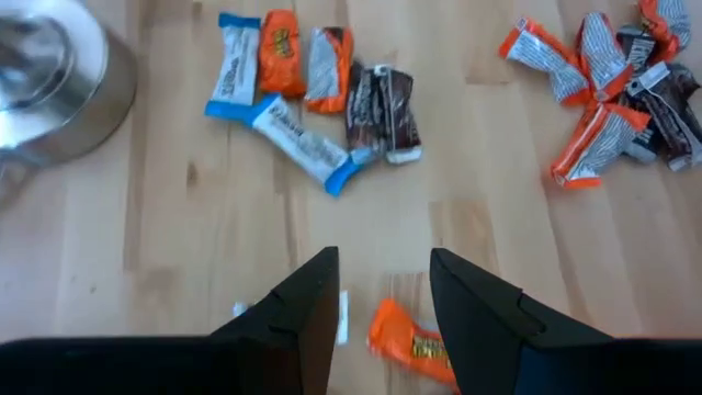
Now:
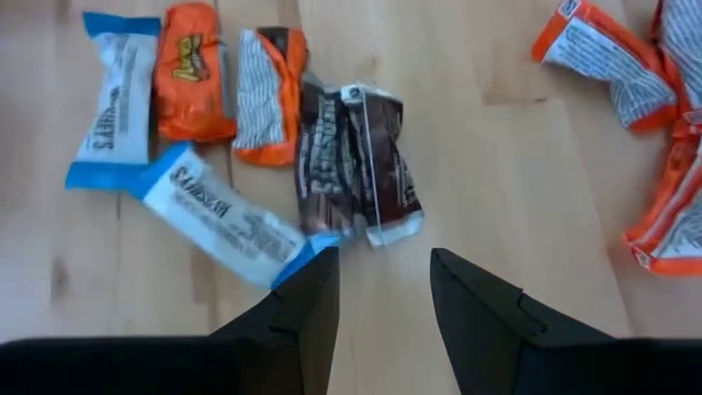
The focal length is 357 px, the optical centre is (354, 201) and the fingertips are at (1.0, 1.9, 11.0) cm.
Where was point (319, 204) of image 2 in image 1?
[359, 132]
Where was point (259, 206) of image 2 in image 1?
[321, 133]
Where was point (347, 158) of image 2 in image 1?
[376, 108]
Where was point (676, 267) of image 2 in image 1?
[579, 183]
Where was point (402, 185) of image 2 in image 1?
[410, 127]
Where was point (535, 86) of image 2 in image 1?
[501, 73]
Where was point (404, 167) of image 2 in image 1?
[411, 116]
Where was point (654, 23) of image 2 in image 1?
[578, 36]
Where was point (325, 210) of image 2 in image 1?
[362, 135]
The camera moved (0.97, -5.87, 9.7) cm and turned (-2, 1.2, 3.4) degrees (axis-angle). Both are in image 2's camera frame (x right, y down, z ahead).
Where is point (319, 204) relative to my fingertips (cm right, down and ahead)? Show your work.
In image 1: (359, 132)
Lens distortion: small
With the camera's turn undone = (359, 132) rotated by (2, -1.2, -3.4) degrees = (347, 119)
Shift in y = 119 - 204 = -85 px
Pixels from centre = 119 - 201 = -82 px
Depth = (focal length * move down - pixels from centre * move ahead) / shift = (357 * (-5.87) - (-82) * 9.7) / (-85) = (-2095.59 - (-795.4)) / (-85) = -1300.19 / (-85) = 15.3 cm
Right of the camera = (x - centre x) * depth / focal length = (319 - 354) * 15.3 / 357 = -1.5 cm
Down from the camera = (y - centre y) * depth / focal length = (204 - 201) * 15.3 / 357 = 0.1 cm
From the fingertips = (right, down, depth) - fingertips = (-1.5, 0.1, 15.3) - (1.0, 1.9, 11.0) = (-2.5, -1.8, 4.3) cm
Between the fingers? no
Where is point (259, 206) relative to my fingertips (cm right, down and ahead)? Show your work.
In image 1: (321, 133)
Lens distortion: small
With the camera's turn undone = (321, 133) rotated by (2, -1.2, -3.4) degrees = (309, 122)
Shift in y = 122 - 206 = -84 px
Pixels from centre = 122 - 201 = -79 px
Depth = (focal length * move down - pixels from centre * move ahead) / shift = (357 * (-5.87) - (-79) * 9.7) / (-84) = (-2095.59 - (-766.3)) / (-84) = -1329.29 / (-84) = 15.8 cm
Right of the camera = (x - centre x) * depth / focal length = (259 - 354) * 15.8 / 357 = -4.2 cm
Down from the camera = (y - centre y) * depth / focal length = (206 - 201) * 15.8 / 357 = 0.2 cm
From the fingertips = (right, down, depth) - fingertips = (-4.2, 0.2, 15.8) - (1.0, 1.9, 11.0) = (-5.2, -1.7, 4.8) cm
Between the fingers? no
